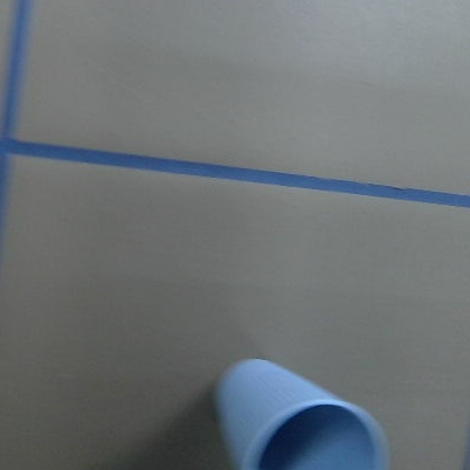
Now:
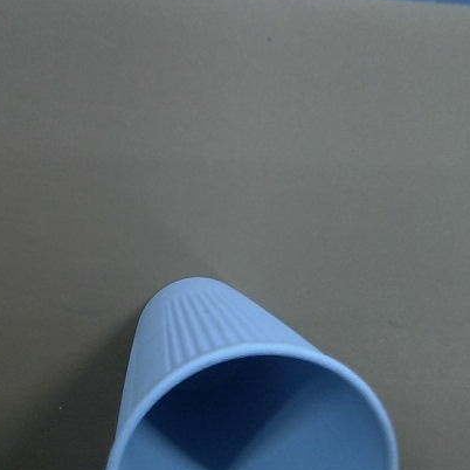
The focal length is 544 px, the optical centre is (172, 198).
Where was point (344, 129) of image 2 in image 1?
[351, 272]
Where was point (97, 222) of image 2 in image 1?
[204, 323]
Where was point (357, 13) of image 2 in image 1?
[360, 205]
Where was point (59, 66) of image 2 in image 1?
[190, 228]
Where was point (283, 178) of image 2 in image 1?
[314, 300]
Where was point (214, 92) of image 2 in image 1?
[277, 247]
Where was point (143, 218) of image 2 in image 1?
[231, 321]
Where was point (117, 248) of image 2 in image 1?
[214, 339]
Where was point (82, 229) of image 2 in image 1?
[195, 327]
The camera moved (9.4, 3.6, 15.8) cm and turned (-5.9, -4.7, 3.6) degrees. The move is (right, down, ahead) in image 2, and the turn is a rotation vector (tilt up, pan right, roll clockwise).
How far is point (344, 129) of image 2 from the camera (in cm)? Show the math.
Same point in image 1: (351, 272)
Lens distortion: small
Corrected for the turn = (351, 272) rotated by (5.9, 4.7, -3.6) degrees = (403, 204)
Shift in y = 204 - 129 = 75 px
Pixels from centre = 204 - 198 = 6 px
Depth = (focal length * move down - pixels from centre * move ahead) / shift = (544 * 3.6 - 6 * 15.8) / 75 = (1958.4 - 94.8) / 75 = 1863.6 / 75 = 24.8 cm
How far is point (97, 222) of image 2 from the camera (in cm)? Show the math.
Same point in image 1: (204, 323)
Lens distortion: small
Corrected for the turn = (204, 323) rotated by (5.9, 4.7, -3.6) degrees = (254, 262)
Shift in x = 254 - 97 = 157 px
Pixels from centre = 254 - 172 = 82 px
Depth = (focal length * move right - pixels from centre * move ahead) / shift = (544 * 9.4 - 82 * 15.8) / 157 = (5113.6 - 1295.6) / 157 = 3818 / 157 = 24.3 cm
